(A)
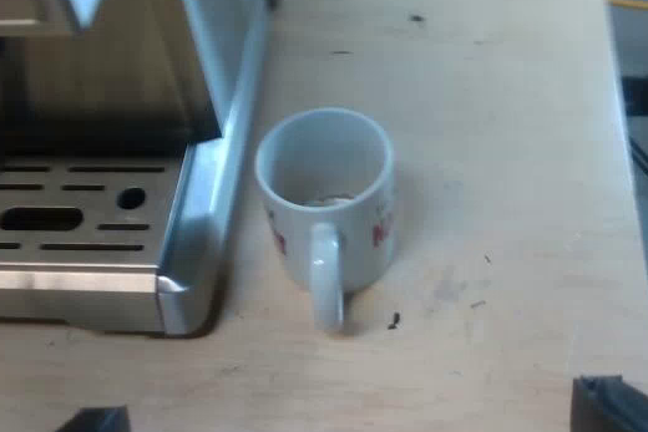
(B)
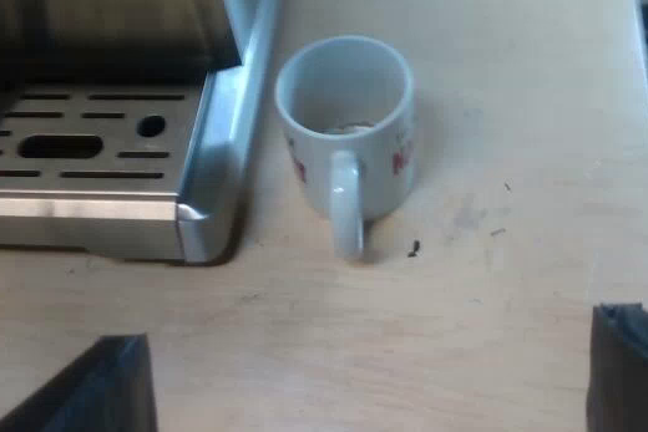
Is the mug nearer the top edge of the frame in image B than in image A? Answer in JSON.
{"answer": "yes"}

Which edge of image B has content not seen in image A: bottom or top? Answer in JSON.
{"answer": "bottom"}

